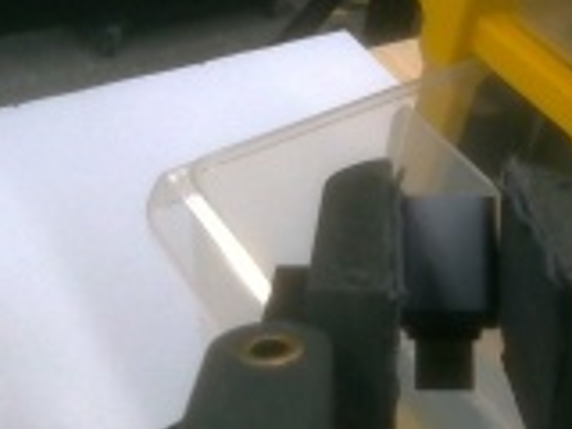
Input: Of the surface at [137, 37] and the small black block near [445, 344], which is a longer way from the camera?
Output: The surface at [137, 37].
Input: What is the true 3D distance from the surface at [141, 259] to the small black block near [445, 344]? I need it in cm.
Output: Around 34 cm.
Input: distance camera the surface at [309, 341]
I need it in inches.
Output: Around 3 in.
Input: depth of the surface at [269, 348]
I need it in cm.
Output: Around 7 cm.
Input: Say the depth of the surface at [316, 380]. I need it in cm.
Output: Around 7 cm.
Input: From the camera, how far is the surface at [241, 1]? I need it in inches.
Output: Around 65 in.
